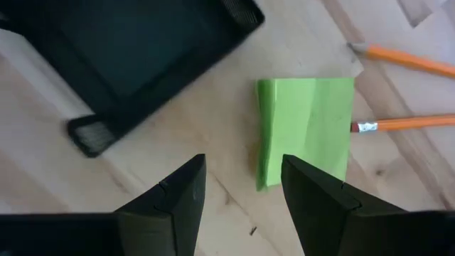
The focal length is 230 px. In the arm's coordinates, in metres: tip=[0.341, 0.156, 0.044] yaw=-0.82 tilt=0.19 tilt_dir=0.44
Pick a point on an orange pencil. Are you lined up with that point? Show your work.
Orange pencil: pixel (375, 52)
Going straight down, the gripper lands at: (236, 137)
Gap right in the picture ~ 0.096 m
Gap up in the picture ~ 0.060 m
Picture right, in the arm's axes = (cos(yaw), sin(yaw)) = (cos(-0.82), sin(-0.82)) = (0.682, -0.731)
Picture up, in the arm's axes = (-sin(yaw), cos(yaw)) = (0.731, 0.682)
Move = gap right * picture right + gap up * picture up = 0.096 * (0.682, -0.731) + 0.060 * (0.731, 0.682) = (0.109, -0.029) m
Goal = tip + move = (0.341, 0.156) + (0.109, -0.029) = (0.450, 0.127) m
Distance to move = sqrt(0.109**2 + (-0.029)**2) = 0.113 m
Lined up (within 0.02 m)? 0.113 >= 0.02, so no
